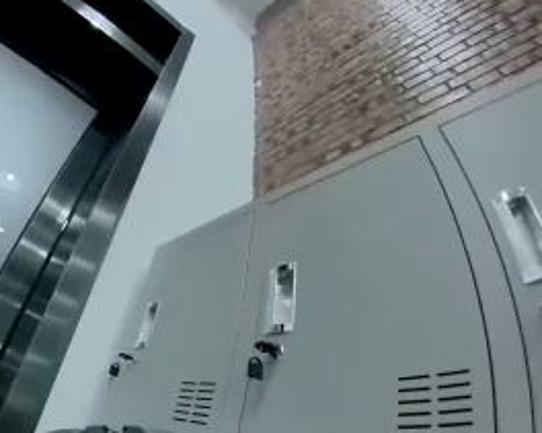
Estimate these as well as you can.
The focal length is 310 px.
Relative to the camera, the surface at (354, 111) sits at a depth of 1377 mm.
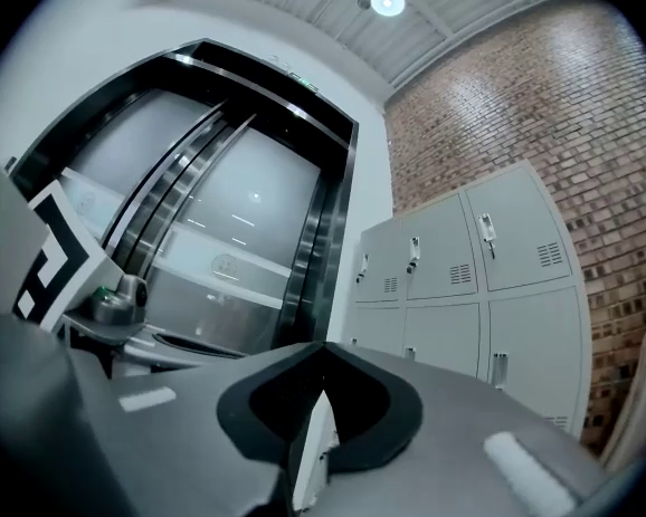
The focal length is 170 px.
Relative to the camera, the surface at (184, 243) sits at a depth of 711 mm.
